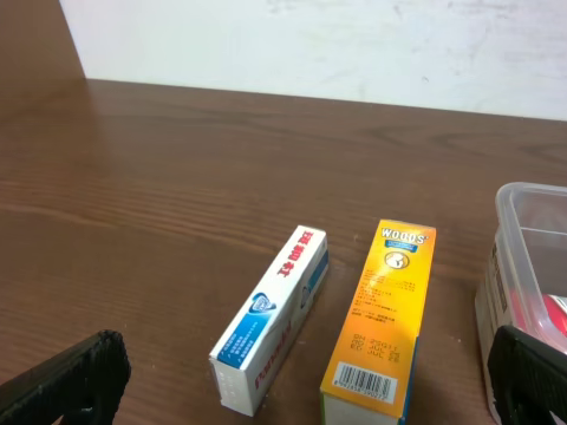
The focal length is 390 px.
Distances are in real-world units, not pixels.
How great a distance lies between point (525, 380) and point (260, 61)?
1.933 ft

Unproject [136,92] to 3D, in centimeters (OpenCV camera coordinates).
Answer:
(-24.3, -19.8, 64.3)

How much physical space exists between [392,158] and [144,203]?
28.6 centimetres

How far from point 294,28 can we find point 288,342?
1.490 feet

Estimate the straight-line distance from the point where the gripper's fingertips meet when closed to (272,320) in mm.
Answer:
132

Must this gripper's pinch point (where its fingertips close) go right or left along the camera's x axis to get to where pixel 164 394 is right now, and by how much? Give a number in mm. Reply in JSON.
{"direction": "left", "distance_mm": 78}

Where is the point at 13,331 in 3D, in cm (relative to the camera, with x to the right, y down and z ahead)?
(-19.7, 8.7, 28.6)

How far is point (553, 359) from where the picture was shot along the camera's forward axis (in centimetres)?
6.9

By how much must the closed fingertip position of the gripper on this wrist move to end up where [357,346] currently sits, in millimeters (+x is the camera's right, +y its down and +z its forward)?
(36, 37, 107)

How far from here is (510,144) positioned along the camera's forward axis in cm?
47.9

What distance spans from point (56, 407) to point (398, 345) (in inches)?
6.52

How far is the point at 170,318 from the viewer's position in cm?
29.1

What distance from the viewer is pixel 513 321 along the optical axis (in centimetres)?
18.1

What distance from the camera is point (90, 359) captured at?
0.283 ft

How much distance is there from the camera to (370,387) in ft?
0.60

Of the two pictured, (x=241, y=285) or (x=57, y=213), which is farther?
(x=57, y=213)

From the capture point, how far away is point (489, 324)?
0.790 ft

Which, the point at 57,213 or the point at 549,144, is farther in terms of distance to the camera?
the point at 549,144

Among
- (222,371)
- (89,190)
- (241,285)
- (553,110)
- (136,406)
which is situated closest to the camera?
(222,371)

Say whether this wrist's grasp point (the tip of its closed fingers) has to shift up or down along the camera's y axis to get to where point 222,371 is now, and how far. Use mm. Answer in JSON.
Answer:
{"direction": "down", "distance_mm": 53}

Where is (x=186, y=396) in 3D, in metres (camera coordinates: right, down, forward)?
(-0.061, 0.116, 0.244)

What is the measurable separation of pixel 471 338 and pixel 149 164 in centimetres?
38.4

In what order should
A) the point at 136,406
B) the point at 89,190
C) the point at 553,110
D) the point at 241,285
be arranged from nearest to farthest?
the point at 136,406, the point at 241,285, the point at 89,190, the point at 553,110

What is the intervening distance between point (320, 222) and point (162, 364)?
186 millimetres

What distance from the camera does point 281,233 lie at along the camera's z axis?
14.25 inches

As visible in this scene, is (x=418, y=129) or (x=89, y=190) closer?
(x=89, y=190)

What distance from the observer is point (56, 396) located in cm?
7.6
